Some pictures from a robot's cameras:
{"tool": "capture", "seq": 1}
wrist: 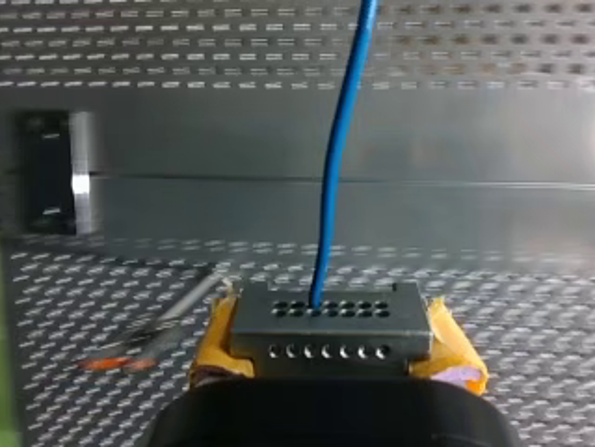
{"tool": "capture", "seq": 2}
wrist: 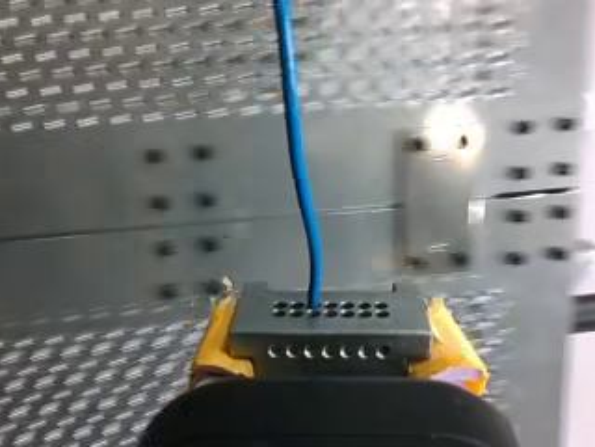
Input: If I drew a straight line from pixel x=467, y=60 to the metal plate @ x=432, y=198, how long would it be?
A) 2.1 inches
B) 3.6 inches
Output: B
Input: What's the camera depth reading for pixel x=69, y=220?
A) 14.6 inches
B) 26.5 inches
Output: A
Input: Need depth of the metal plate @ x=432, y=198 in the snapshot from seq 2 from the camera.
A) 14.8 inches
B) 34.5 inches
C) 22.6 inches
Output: A
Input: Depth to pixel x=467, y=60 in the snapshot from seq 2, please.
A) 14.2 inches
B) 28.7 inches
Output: A
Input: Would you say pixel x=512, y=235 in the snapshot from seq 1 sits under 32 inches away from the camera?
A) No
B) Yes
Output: B
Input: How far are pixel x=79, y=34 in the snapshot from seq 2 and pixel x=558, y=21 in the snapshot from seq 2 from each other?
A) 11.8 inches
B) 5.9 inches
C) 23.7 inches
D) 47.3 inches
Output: A
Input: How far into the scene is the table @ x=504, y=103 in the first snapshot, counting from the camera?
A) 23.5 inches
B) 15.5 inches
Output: B
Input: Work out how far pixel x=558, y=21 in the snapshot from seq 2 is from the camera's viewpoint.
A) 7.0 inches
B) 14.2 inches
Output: B
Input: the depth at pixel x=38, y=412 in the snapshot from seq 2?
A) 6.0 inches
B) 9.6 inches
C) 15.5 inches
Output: C
